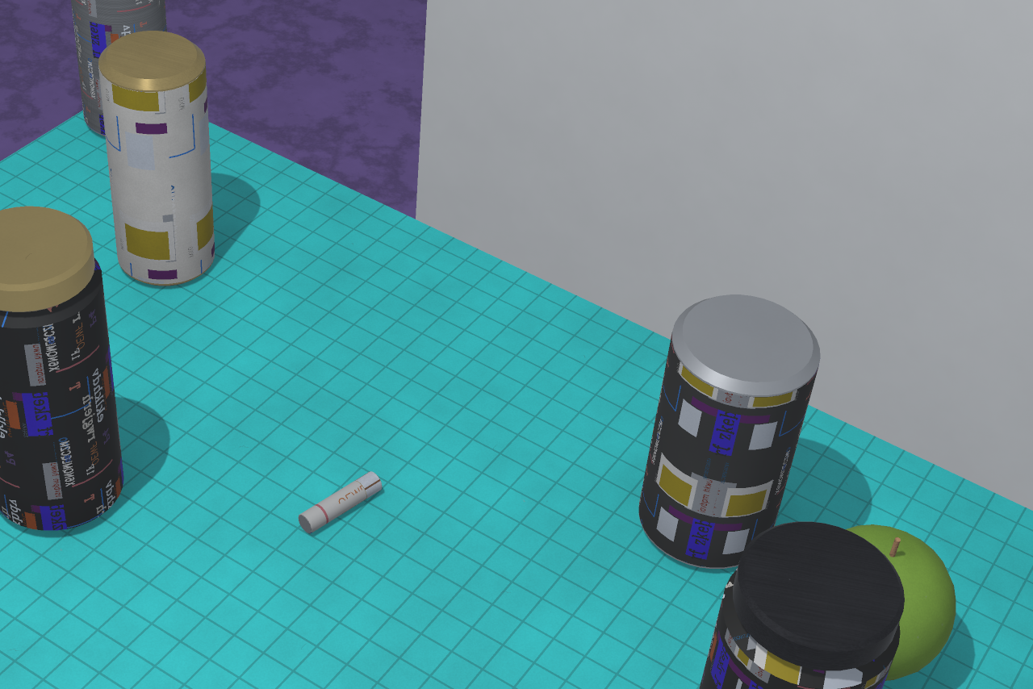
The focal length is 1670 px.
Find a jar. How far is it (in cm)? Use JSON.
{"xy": [54, 375], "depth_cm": 71.2}
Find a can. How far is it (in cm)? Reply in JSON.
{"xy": [158, 156], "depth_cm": 85.4}
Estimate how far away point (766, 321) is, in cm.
74.7
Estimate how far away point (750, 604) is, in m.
0.594
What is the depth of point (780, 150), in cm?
125.5
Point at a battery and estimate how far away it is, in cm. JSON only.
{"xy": [340, 502], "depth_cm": 79.7}
